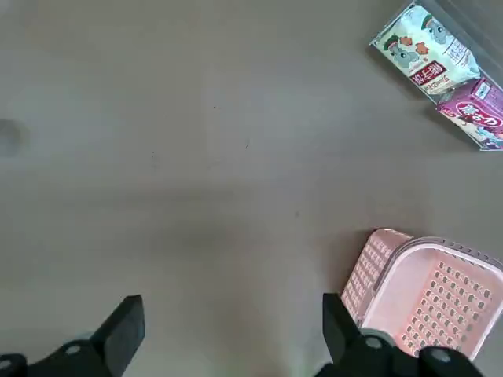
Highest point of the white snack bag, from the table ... 12.1 cm
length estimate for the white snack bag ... 15.1 cm
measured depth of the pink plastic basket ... 65.5 cm
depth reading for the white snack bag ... 48.7 cm
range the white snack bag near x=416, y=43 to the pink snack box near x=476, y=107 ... 14.5 cm
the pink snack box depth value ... 49.7 cm
